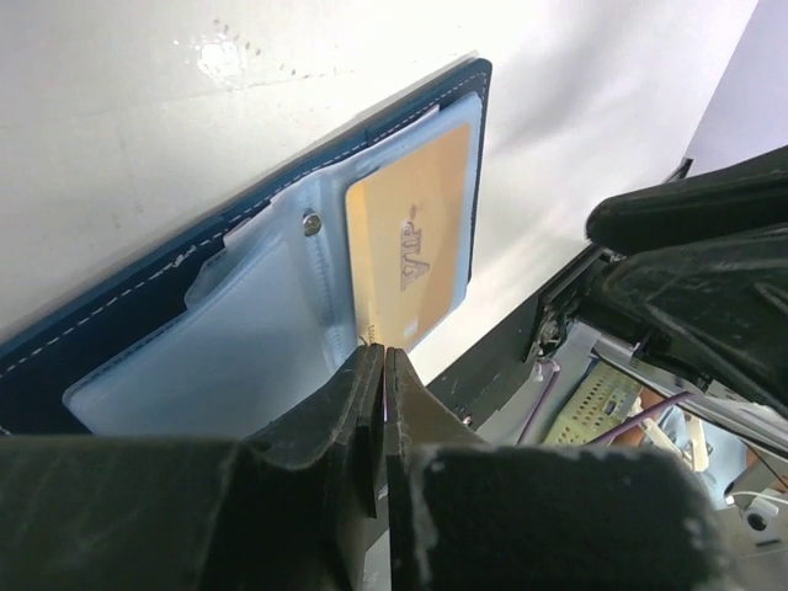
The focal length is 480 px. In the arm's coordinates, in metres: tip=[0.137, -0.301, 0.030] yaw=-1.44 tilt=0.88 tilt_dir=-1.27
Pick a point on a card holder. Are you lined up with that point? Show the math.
Card holder: pixel (264, 333)
Going straight down, the gripper lands at: (347, 327)
Gap right in the picture ≈ -0.029 m
Gap up in the picture ≈ 0.022 m
Picture right, in the arm's axes = (cos(yaw), sin(yaw)) = (cos(-1.44), sin(-1.44)) = (0.130, -0.991)
Picture up, in the arm's axes = (-sin(yaw), cos(yaw)) = (0.991, 0.130)
Move = gap right · picture right + gap up · picture up = -0.029 · (0.130, -0.991) + 0.022 · (0.991, 0.130) = (0.018, 0.032) m
Target = tip + move = (0.137, -0.301) + (0.018, 0.032) = (0.155, -0.269) m
Distance to move = √(0.018² + 0.032²) = 0.037 m
Lined up (within 0.02 m)? 0.037 ≥ 0.02, so no
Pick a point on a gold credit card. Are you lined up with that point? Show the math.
Gold credit card: pixel (406, 206)
Going straight down, the gripper lands at: (347, 327)
Gap right in the picture ≈ 0.028 m
Gap up in the picture ≈ 0.033 m
Picture right, in the arm's axes = (cos(yaw), sin(yaw)) = (cos(-1.44), sin(-1.44)) = (0.130, -0.991)
Picture up, in the arm's axes = (-sin(yaw), cos(yaw)) = (0.991, 0.130)
Move = gap right · picture right + gap up · picture up = 0.028 · (0.130, -0.991) + 0.033 · (0.991, 0.130) = (0.036, -0.023) m
Target = tip + move = (0.137, -0.301) + (0.036, -0.023) = (0.173, -0.324) m
Distance to move = √(0.036² + (-0.023)²) = 0.043 m
Lined up (within 0.02 m)? 0.043 ≥ 0.02, so no
